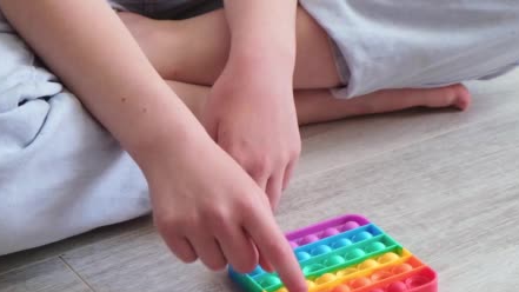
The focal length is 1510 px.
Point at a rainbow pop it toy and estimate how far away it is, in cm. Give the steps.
Location: (344, 279)
Opposite edges: (247, 291), (436, 272)
Apparent size = √((436 - 247)² + (291 - 272)²) = 190 px
Physical size ≈ 13.2 cm
Distance = focal length · physical size / apparent size = 1510 · 13.2 / 190 = 104.9 cm
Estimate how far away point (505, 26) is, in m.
1.305
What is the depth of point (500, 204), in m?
1.174
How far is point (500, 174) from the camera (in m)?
1.222
